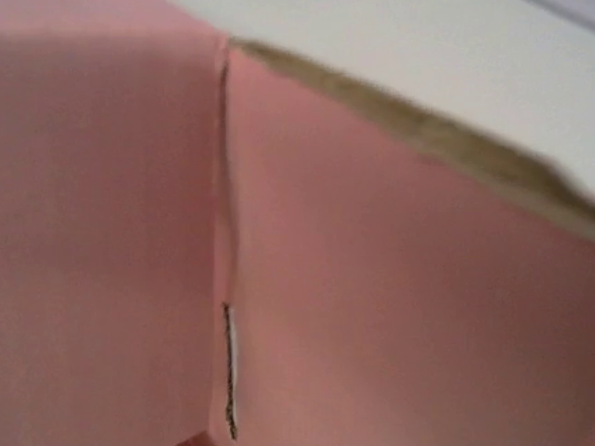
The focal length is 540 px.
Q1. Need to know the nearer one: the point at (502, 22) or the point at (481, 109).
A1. The point at (481, 109).

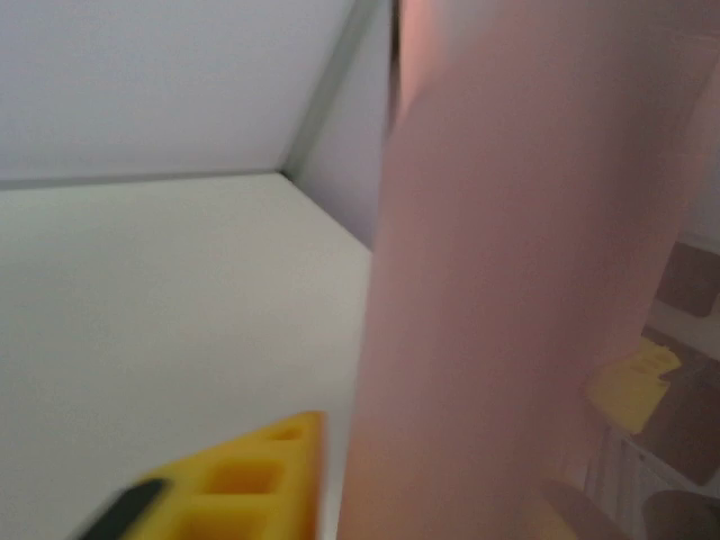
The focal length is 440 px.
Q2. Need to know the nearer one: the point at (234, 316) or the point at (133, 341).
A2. The point at (133, 341).

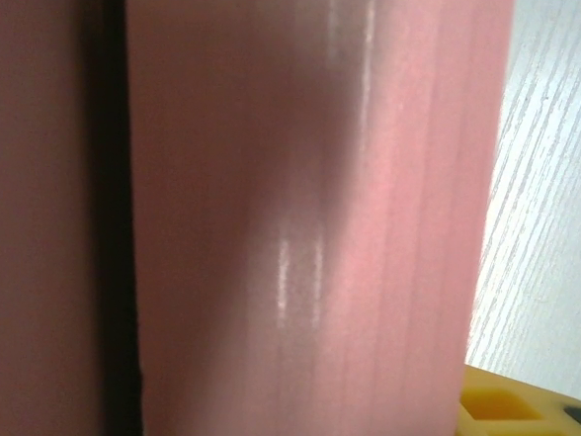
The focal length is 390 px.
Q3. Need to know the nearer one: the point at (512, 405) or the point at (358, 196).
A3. The point at (358, 196).

